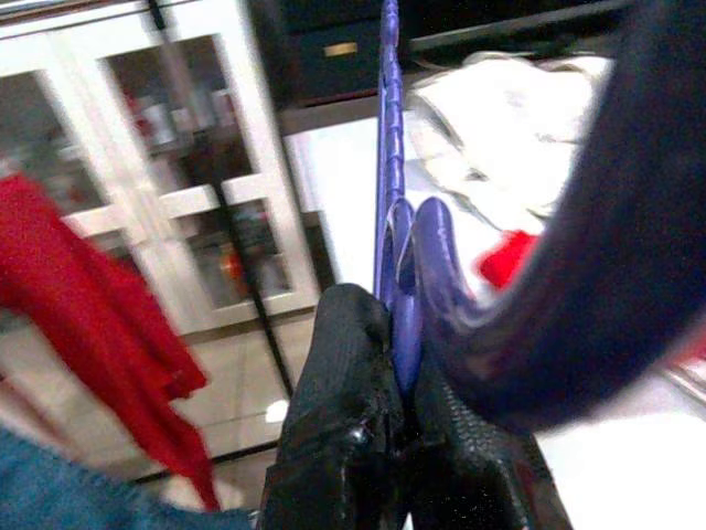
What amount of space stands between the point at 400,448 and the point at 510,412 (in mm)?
17

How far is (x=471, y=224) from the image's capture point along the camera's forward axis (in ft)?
1.04

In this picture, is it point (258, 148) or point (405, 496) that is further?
point (258, 148)

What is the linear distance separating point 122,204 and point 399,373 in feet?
3.69

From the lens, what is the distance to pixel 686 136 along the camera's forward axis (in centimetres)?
4.5

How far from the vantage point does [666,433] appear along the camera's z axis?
16.7 cm

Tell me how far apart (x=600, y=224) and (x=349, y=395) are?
0.04 m

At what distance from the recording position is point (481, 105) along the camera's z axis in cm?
34.5

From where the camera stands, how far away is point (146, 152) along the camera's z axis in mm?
993

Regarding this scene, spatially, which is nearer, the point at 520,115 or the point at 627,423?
the point at 627,423

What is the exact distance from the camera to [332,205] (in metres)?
0.38

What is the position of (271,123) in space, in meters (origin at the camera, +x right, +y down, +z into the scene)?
(-0.177, -0.300, 0.974)

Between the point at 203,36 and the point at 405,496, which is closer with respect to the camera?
the point at 405,496

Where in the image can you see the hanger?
(388, 167)

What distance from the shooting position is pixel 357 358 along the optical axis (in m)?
0.07

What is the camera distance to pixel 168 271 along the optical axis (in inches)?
45.88

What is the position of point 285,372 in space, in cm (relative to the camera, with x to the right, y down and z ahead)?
(-11.8, 19.4, 78.0)

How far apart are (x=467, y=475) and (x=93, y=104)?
1.07 m
